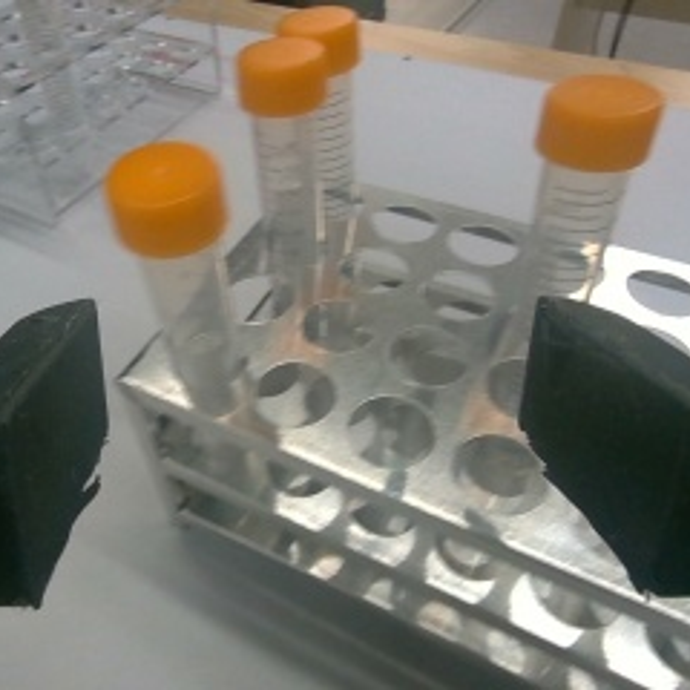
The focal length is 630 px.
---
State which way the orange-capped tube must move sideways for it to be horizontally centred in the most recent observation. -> right
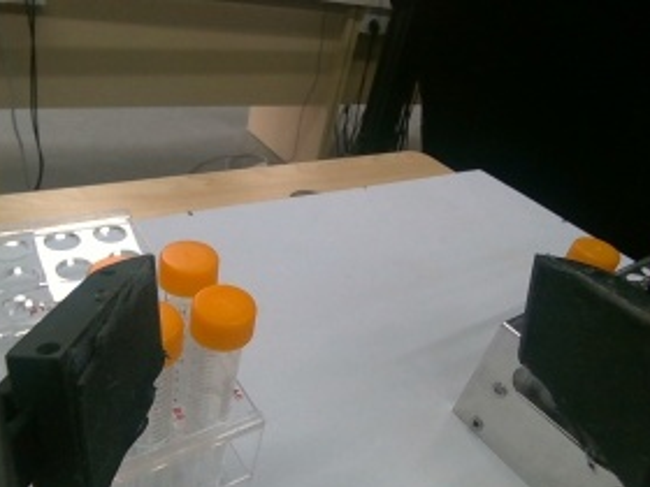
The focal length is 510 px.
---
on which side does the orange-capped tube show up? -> right
